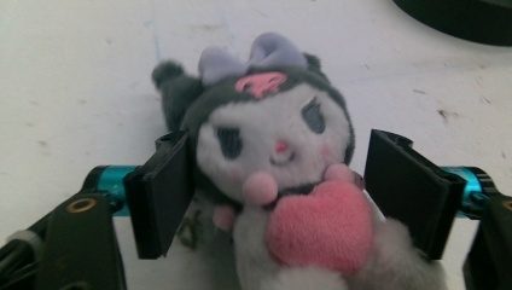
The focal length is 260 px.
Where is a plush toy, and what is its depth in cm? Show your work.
Position in the image: (260, 111)
Edges: (212, 217), (352, 153)
Size in the image = sqrt((352 - 212)**2 + (217 - 153)**2) = 154 px
True size ~ 4.9 cm
Depth = focal length * true size / size in the image = 260 * 4.9 / 154 = 8.3 cm
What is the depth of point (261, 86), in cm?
8.7
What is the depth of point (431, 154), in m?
0.145
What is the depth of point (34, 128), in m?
0.133
